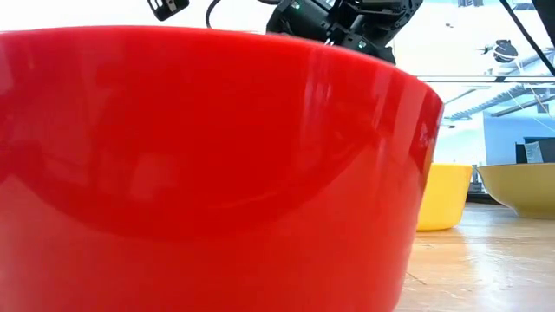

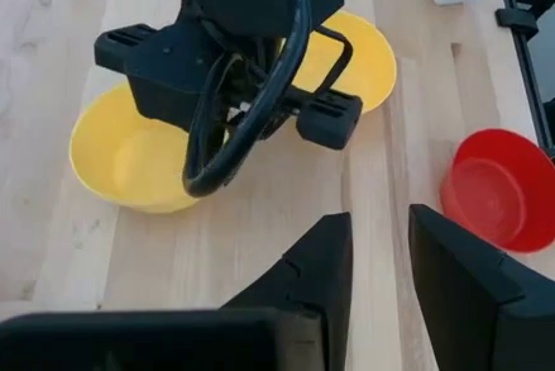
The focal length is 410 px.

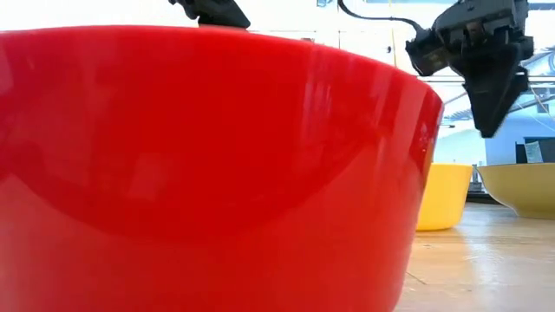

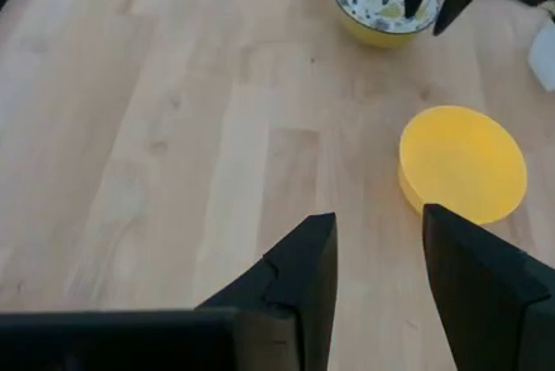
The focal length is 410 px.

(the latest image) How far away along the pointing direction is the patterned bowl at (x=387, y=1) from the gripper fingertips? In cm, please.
43.7
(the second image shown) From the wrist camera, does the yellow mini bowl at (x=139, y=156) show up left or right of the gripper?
left
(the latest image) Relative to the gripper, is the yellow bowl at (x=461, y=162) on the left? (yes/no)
no
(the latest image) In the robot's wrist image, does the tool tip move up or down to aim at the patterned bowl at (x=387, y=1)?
up
